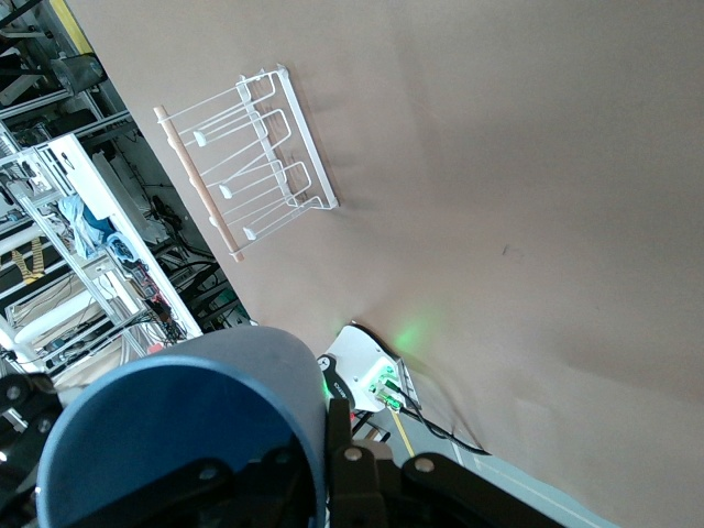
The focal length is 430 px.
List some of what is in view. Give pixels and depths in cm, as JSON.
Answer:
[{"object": "green light", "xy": [385, 380], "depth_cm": 95.7}, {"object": "cup", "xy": [188, 430], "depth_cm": 18.1}]

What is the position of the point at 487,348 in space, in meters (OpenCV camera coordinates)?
(0.207, 0.128, 0.660)

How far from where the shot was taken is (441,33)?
0.42m

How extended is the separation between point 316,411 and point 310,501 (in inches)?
1.02

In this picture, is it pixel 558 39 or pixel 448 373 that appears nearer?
pixel 558 39

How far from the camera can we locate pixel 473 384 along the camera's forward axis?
2.454 feet

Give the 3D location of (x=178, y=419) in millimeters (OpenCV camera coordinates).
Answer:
(-74, 64, 177)

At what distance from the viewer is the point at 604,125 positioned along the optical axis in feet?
1.21

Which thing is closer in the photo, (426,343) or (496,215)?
(496,215)

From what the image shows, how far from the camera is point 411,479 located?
0.11 meters

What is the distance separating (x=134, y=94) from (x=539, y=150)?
1.05 metres

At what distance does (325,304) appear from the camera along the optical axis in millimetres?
1000

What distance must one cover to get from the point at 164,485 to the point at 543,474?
2.692 feet

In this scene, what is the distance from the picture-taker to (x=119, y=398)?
5.70 inches

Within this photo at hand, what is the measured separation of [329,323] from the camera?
105.0 centimetres

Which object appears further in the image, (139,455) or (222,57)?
(222,57)

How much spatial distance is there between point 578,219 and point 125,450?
43.9 centimetres

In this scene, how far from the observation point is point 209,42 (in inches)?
28.08
